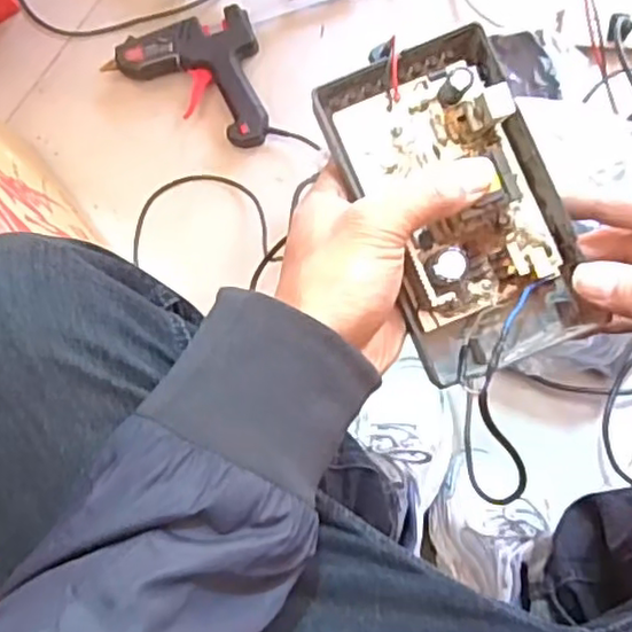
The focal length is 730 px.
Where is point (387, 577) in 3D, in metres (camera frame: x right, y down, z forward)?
(0.035, 0.128, 0.369)

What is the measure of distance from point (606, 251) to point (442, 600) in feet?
0.647

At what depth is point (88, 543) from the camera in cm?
29.1

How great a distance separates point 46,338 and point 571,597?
1.435 ft

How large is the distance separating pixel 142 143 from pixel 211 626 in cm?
65.7

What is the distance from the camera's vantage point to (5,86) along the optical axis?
86.7cm

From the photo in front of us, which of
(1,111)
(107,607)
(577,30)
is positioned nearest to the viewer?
(107,607)

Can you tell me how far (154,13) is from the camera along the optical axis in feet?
2.789

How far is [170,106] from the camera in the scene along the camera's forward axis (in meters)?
0.835

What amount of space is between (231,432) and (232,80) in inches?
23.96

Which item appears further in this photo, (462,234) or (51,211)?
(51,211)

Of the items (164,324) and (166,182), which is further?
(166,182)

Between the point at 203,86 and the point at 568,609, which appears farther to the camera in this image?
the point at 203,86

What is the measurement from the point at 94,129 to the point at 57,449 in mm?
605

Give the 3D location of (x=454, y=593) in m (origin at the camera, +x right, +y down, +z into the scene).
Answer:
(0.069, 0.138, 0.376)

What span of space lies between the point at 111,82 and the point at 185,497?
2.232 ft

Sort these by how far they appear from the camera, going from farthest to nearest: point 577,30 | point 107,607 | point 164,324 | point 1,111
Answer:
point 1,111 > point 577,30 > point 164,324 > point 107,607

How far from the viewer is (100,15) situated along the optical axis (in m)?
0.857

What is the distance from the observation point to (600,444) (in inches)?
30.54

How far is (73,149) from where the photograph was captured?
850mm

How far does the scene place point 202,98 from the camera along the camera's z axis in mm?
830

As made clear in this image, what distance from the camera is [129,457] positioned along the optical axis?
0.996ft

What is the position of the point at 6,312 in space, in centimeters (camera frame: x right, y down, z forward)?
(-14.2, -0.2, 32.9)
